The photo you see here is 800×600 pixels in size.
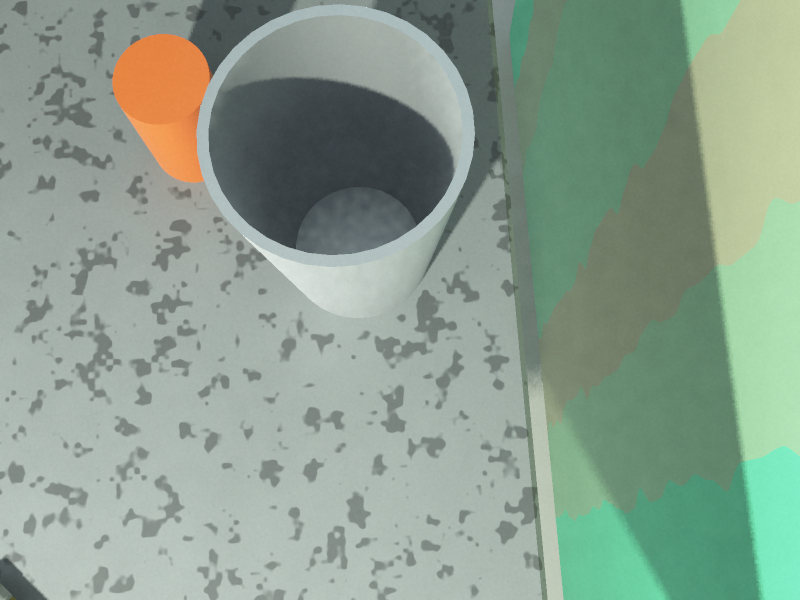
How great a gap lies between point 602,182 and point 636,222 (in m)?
0.115

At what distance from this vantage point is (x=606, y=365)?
87.0 cm

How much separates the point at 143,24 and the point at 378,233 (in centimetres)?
11.9

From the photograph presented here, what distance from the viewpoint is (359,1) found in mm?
408

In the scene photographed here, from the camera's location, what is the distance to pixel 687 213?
59.7cm

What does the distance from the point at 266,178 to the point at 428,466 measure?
0.110 meters

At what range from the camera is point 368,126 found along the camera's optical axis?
1.128 ft

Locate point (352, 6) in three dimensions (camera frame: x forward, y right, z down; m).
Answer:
(0.287, -0.012, -0.076)

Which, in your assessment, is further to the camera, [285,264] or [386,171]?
[386,171]

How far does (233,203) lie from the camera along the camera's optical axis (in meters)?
0.287

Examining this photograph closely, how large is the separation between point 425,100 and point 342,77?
26 millimetres

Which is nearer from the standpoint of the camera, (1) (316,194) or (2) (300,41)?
(2) (300,41)

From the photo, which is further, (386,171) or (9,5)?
(9,5)

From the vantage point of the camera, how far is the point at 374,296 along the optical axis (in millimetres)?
334

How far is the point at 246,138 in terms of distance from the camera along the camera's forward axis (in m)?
0.311

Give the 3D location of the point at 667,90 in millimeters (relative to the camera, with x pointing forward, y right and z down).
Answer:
(621, 149, -117)

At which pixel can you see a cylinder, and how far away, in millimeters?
(164, 99), 343 millimeters

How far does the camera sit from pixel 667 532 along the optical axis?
697mm
